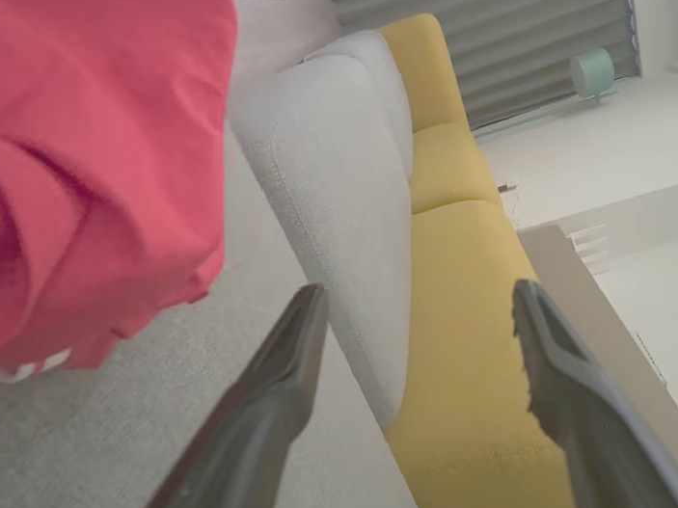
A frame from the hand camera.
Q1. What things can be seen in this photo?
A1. There is a pinkish-red cloth, a grey and yellow sofa with cushions, a grey pleated covering, a pale green rounded object and two dark gripper fingers.

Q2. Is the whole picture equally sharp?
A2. No, the picture is rather soft, and the gripper fingers close to the camera look blurry.

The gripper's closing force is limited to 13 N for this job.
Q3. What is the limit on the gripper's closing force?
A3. The closing force is limited to 13 N.

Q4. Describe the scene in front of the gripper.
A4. The view is tilted and shows a sofa with a grey seat and cushions and a yellow back. A crumpled pinkish-red cloth lies on the grey seat at the left. Behind the sofa are pale walls or furniture and a grey pleated covering.

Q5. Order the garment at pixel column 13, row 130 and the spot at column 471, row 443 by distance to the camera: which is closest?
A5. That would be the garment at pixel column 13, row 130.

